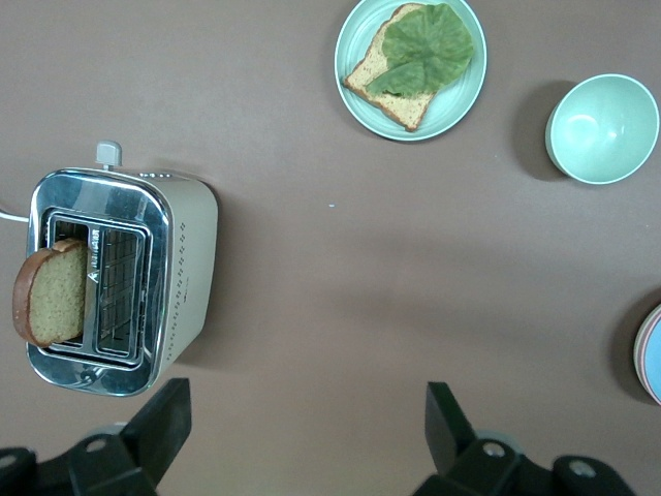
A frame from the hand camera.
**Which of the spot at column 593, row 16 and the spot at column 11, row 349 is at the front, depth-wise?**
The spot at column 593, row 16 is closest.

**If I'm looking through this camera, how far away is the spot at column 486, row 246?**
Around 0.585 m.

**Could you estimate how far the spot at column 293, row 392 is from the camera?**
I'd say 0.632 m.

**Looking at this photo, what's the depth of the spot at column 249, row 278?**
0.602 m.

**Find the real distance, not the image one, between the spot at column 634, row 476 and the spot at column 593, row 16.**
Just about 0.699 m.

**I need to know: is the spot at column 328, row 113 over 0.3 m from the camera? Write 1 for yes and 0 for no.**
1

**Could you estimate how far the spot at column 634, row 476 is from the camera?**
Somewhere near 0.642 m.

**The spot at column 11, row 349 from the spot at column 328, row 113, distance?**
Roughly 0.613 m.

